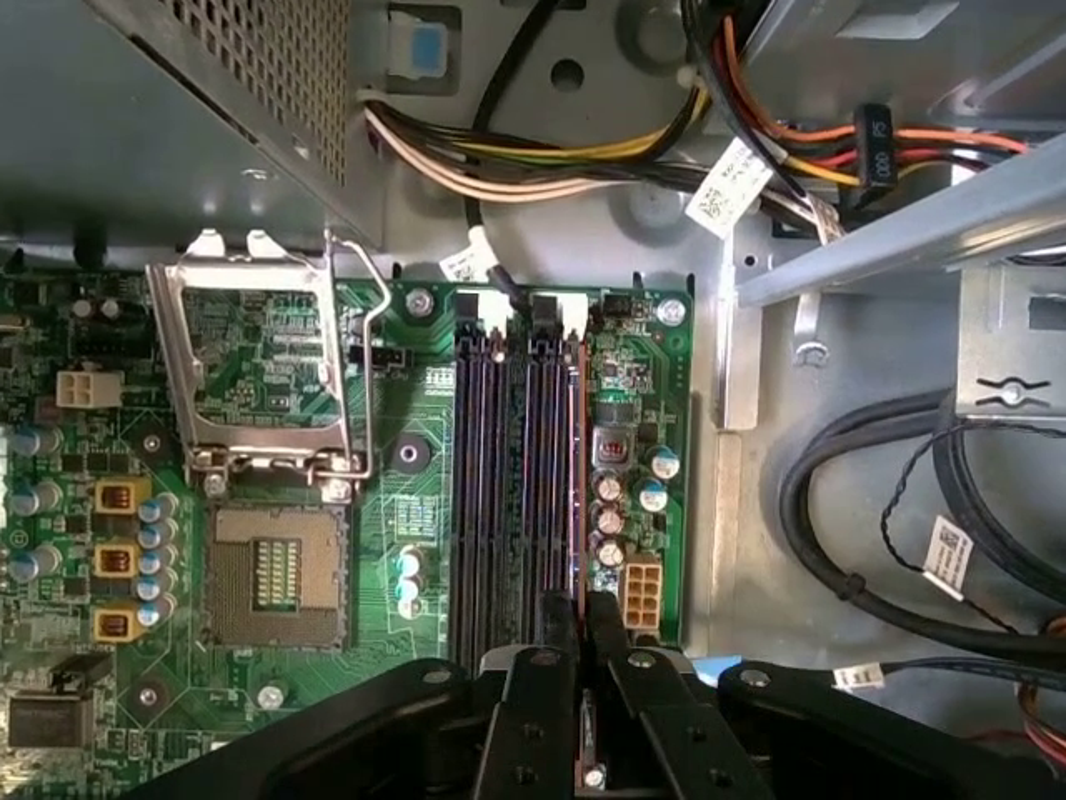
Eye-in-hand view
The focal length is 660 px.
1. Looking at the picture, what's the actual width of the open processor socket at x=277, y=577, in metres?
~0.040 m
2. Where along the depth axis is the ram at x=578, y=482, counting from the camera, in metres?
~0.177 m
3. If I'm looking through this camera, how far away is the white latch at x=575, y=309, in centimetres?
~17.2 cm
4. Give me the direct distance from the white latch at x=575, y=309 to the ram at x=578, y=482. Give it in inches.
~1.8 in
